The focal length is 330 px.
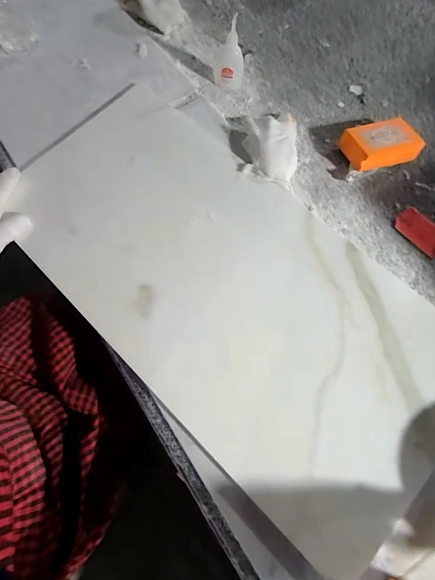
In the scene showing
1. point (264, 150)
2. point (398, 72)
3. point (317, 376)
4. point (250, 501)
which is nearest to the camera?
point (250, 501)

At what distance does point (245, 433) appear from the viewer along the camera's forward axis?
38.0cm

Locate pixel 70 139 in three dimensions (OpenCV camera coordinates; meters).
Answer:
(-0.222, -0.225, 0.462)

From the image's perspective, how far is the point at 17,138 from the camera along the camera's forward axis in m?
0.48

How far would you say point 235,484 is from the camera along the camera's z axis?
0.36 m

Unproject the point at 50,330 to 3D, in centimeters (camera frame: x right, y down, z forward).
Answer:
(-24.2, 5.8, 45.5)

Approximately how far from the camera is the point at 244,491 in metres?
0.36

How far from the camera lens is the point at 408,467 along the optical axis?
0.38 meters

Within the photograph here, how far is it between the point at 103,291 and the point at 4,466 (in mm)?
200

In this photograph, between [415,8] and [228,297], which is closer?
[228,297]

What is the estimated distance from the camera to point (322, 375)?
401 mm

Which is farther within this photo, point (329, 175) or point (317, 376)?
point (329, 175)

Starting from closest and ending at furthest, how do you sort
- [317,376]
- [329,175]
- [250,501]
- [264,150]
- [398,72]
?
[250,501] < [317,376] < [264,150] < [329,175] < [398,72]

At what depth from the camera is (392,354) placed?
41.7 cm

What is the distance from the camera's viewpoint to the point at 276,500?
36.2 cm

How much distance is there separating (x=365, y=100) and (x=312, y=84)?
8.5 cm

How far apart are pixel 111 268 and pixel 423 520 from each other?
0.43 metres

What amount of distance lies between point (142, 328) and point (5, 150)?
1.185ft

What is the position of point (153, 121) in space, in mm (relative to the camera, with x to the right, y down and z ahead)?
(-98, -251, 475)

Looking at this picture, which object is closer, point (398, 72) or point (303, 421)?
point (303, 421)

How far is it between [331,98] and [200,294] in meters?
0.39

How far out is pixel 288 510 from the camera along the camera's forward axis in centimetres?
36.1

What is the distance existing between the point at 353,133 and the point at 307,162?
0.225ft
